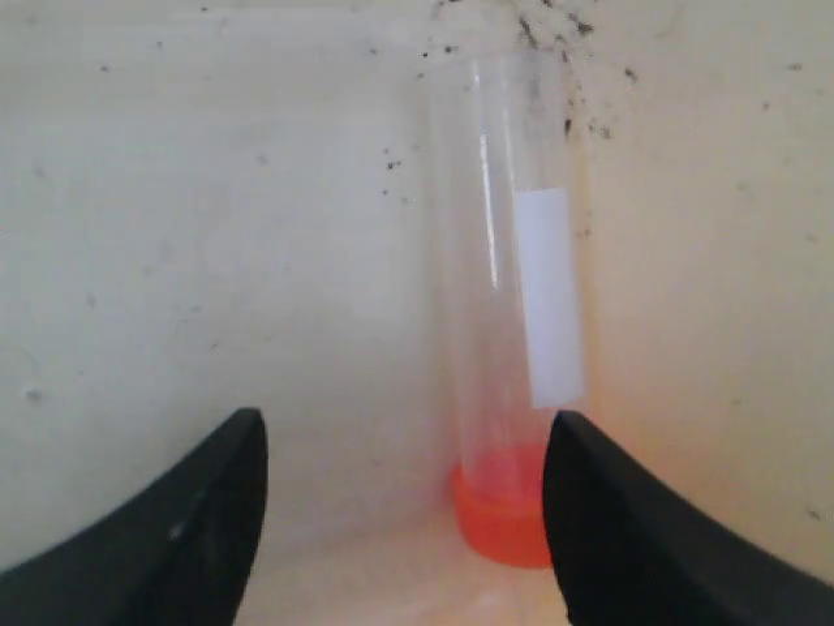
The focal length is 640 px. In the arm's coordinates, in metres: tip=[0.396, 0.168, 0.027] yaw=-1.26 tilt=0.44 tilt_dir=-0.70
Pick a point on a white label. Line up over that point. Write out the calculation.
White label: pixel (550, 294)
Going straight down, the gripper lands at: (365, 412)
Offset right in the image ~ 0.040 m
Offset up in the image ~ 0.028 m
Image right, in the arm's axes = (cos(yaw), sin(yaw)) = (cos(-1.26), sin(-1.26)) = (0.306, -0.952)
Image up, in the arm's axes = (-sin(yaw), cos(yaw)) = (0.952, 0.306)
Move = offset right * image right + offset up * image up = 0.040 * (0.306, -0.952) + 0.028 * (0.952, 0.306) = (0.039, -0.030) m
Target = tip + move = (0.396, 0.168) + (0.039, -0.030) = (0.435, 0.138) m
Length of the move = sqrt(0.039**2 + (-0.030)**2) = 0.049 m
Lined up already (within 0.02 m)? 0.049 >= 0.02, so no
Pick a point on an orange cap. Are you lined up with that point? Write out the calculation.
Orange cap: pixel (503, 514)
Going straight down, the gripper lands at: (365, 412)
Offset right in the image ~ 0.027 m
Offset up in the image ~ -0.020 m
Image right, in the arm's axes = (cos(yaw), sin(yaw)) = (cos(-1.26), sin(-1.26)) = (0.306, -0.952)
Image up, in the arm's axes = (-sin(yaw), cos(yaw)) = (0.952, 0.306)
Move = offset right * image right + offset up * image up = 0.027 * (0.306, -0.952) + (-0.020) * (0.952, 0.306) = (-0.011, -0.032) m
Target = tip + move = (0.396, 0.168) + (-0.011, -0.032) = (0.385, 0.136) m
Length of the move = sqrt((-0.011)**2 + (-0.032)**2) = 0.034 m
Lined up (within 0.02 m)? 0.034 >= 0.02, so no
